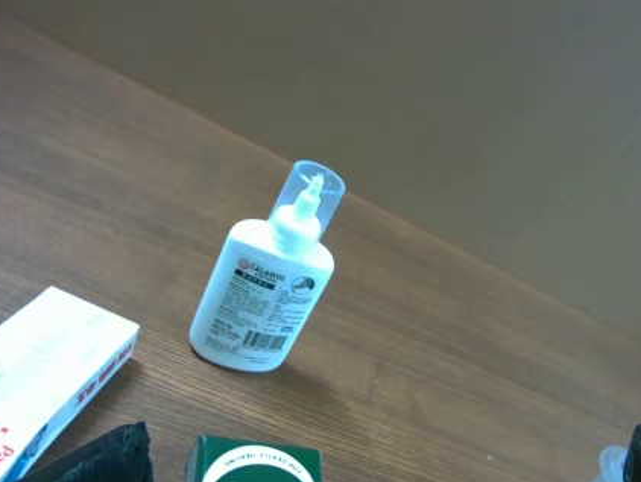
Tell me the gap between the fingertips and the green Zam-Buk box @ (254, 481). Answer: 168 mm.
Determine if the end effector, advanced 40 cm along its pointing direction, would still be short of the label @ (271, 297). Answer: No.
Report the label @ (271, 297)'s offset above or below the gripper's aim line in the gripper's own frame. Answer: Down: 63 mm.
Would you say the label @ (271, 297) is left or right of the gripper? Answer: Left.
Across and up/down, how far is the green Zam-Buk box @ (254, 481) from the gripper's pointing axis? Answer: Left: 66 mm and down: 120 mm.
